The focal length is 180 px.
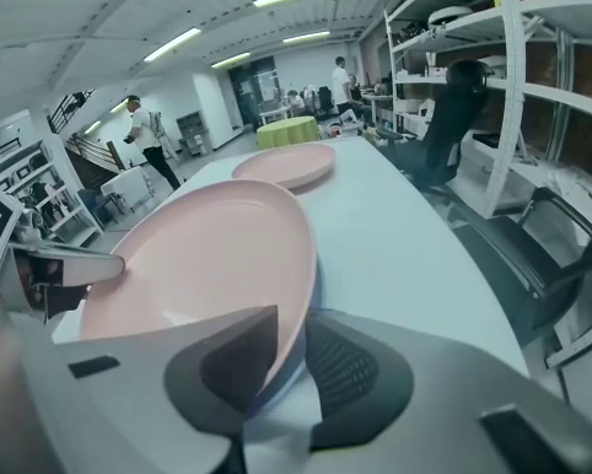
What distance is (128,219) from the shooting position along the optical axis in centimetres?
246.0

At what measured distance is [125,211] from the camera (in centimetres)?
267.4

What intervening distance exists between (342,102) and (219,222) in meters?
3.722

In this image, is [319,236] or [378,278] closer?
[378,278]

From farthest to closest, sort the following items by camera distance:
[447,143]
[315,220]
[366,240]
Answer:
1. [447,143]
2. [315,220]
3. [366,240]

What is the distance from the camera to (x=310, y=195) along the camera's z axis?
0.328m

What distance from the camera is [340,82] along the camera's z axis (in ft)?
8.534

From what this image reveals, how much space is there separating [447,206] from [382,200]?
63.31 inches

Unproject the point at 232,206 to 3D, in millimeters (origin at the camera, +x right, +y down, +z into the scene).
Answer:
(-67, -31, 188)

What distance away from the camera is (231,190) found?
186 mm

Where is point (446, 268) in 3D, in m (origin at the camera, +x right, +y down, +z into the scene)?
(0.165, 0.038, 0.173)

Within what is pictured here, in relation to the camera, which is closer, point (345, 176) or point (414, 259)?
point (414, 259)

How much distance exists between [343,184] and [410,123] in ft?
12.303

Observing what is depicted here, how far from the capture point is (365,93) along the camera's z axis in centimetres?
359.4

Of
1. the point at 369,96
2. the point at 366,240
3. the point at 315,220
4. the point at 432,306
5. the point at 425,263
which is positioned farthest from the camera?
the point at 369,96

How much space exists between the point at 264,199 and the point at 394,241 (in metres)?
0.165

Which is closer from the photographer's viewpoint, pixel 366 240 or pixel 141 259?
pixel 141 259

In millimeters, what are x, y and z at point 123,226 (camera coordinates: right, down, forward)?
(-2741, -88, 2288)

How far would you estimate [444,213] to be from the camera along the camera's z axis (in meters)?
1.309

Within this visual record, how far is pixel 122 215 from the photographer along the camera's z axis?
8.711 feet

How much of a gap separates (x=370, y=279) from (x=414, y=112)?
2691mm

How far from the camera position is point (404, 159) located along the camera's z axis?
1136 millimetres

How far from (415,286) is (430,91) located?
3.274m
